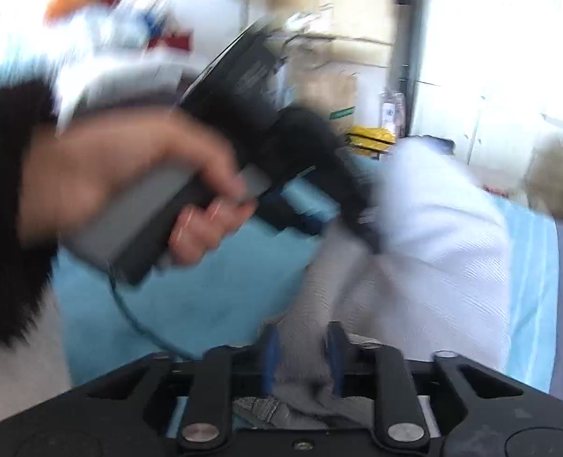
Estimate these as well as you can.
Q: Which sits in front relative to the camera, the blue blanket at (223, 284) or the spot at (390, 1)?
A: The blue blanket at (223, 284).
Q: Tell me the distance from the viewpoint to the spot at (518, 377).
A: Roughly 0.240 meters.
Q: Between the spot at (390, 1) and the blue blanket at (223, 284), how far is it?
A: Roughly 1.903 meters.
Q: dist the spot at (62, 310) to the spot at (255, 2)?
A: Roughly 2.109 meters.
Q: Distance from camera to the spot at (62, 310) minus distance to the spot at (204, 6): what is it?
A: Roughly -1.221 meters.
